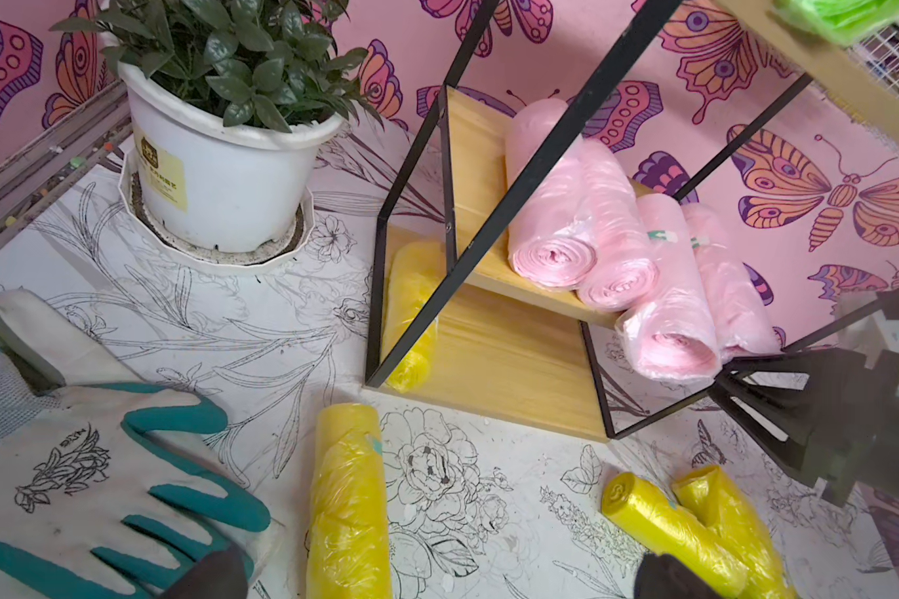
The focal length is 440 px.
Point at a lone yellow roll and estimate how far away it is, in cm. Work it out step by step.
Position in the image: (350, 521)
Edge pixels: (311, 520), (388, 520)
Size in pixels = 388 - 311 = 77 px
Actual size ≈ 5.1 cm
Depth = focal length * actual size / size in pixels = 440 * 5.1 / 77 = 29.1 cm
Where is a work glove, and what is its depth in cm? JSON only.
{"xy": [59, 474], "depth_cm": 25.2}
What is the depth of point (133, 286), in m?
0.348
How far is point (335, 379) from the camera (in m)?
0.389
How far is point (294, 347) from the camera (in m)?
0.387
